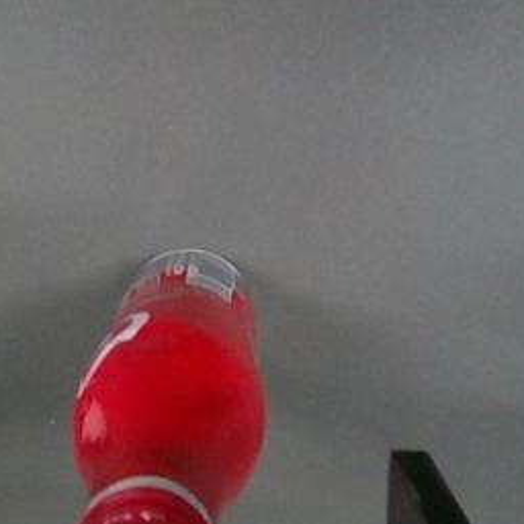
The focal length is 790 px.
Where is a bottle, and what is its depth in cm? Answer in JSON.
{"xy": [172, 400], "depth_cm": 19.4}
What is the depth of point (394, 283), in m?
0.317
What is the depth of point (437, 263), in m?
0.316
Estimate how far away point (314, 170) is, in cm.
31.2
